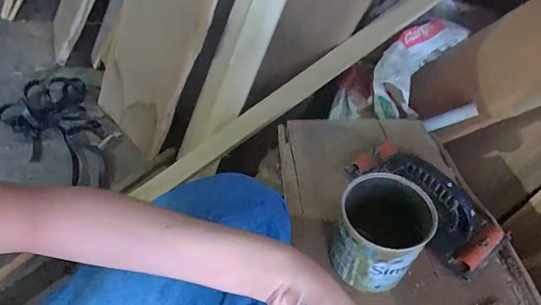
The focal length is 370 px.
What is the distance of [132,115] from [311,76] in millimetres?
563

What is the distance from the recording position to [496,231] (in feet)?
1.642

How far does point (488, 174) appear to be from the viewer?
72.5 cm

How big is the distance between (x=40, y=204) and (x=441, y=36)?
0.733 m

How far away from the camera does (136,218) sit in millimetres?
310

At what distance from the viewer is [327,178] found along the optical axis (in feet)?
1.885

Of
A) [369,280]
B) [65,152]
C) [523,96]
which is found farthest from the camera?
[65,152]

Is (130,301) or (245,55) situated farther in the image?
(245,55)

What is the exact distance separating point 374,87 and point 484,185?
1.003 ft

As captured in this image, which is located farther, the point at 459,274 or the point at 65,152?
the point at 65,152

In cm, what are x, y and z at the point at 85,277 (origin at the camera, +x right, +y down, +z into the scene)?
(-20.7, 13.9, 41.5)

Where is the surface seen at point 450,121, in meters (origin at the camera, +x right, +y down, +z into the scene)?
(0.356, -0.062, 0.735)

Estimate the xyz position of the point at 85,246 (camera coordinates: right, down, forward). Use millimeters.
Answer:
(-158, 80, 317)

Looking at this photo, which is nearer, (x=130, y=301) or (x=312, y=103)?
(x=130, y=301)

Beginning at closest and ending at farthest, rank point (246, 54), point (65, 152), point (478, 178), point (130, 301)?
point (130, 301), point (478, 178), point (246, 54), point (65, 152)

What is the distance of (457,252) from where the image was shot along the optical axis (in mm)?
486

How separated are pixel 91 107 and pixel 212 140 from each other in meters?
0.527

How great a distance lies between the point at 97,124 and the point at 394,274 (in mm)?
948

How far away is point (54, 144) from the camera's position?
1.028 meters

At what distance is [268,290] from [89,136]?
929mm

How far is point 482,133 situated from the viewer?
72.2cm

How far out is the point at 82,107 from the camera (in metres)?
1.115

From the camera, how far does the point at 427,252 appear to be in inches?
19.41
